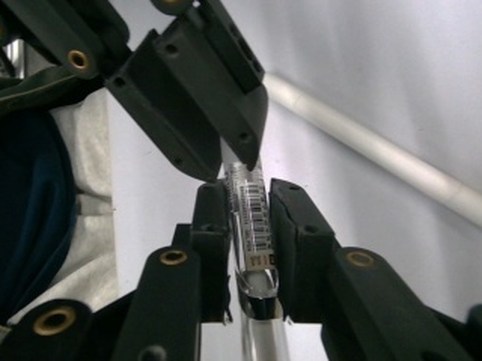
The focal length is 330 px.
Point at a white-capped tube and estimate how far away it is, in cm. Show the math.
Position in the image: (420, 175)
Edge pixels: (385, 169), (398, 146)
Apparent size = √((398 - 385)² + (169 - 146)²) = 26 px
Real size ≈ 1.2 cm
Distance from the camera = focal length × real size / apparent size = 330 × 1.2 / 26 = 15.2 cm
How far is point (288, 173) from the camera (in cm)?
18.8
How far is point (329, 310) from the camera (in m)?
0.068
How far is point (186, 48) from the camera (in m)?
0.069
